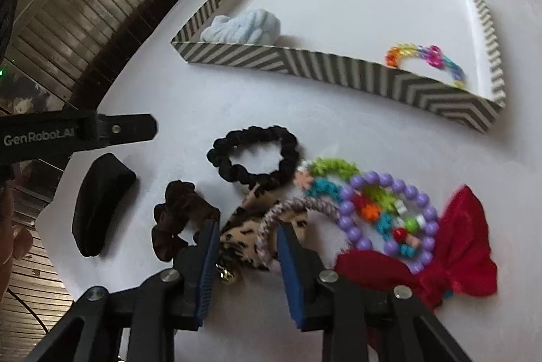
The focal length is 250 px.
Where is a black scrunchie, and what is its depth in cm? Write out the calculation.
Position in the image: (254, 135)
Edges: (208, 160), (299, 157)
Apparent span = sqrt((299 - 208)^2 + (160 - 157)^2) = 91 px
True span ≈ 7.3 cm
Distance = focal length * true span / apparent span = 250 * 7.3 / 91 = 20.1 cm
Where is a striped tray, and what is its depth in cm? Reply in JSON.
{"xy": [383, 83], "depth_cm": 15.4}
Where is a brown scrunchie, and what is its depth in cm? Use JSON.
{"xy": [182, 206], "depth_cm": 16.3}
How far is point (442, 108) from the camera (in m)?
0.135
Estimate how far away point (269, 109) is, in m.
0.208
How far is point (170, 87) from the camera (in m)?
0.280
